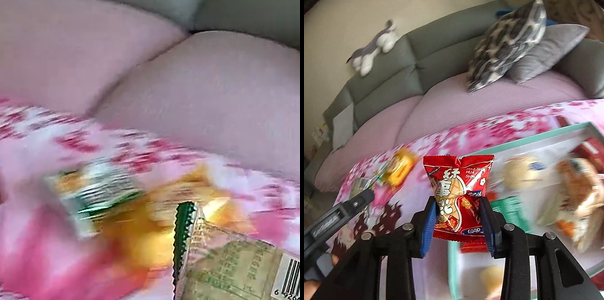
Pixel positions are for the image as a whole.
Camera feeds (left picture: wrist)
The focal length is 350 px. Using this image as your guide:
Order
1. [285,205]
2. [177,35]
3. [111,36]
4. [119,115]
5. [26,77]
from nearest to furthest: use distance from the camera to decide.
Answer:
[285,205] → [119,115] → [26,77] → [111,36] → [177,35]

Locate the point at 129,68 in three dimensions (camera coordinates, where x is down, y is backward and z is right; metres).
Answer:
(-0.144, -0.602, -0.041)

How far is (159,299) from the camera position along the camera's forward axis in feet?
0.718

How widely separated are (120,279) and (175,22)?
792 millimetres

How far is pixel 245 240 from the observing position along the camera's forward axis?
0.113 meters

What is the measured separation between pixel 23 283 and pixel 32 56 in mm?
442

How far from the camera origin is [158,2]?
877mm

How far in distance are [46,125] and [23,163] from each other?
0.068m

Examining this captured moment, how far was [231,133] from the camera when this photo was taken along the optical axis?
40.9cm

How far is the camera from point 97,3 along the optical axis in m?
0.841

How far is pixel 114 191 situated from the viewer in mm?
264

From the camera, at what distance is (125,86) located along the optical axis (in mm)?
513

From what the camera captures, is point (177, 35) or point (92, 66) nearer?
point (92, 66)

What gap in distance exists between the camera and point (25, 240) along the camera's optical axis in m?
0.240

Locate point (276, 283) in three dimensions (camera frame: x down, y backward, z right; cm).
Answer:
(4.2, -9.9, 4.0)

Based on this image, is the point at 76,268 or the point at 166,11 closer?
the point at 76,268

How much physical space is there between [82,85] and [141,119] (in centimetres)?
14.2

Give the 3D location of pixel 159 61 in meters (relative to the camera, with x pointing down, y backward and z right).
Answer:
(-0.156, -0.597, 0.011)

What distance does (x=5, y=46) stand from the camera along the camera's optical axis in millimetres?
590

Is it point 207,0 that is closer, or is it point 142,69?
point 142,69

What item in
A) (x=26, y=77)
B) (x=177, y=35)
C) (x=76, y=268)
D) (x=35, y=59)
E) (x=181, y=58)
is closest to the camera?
(x=76, y=268)

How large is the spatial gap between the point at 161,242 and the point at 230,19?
0.766 m
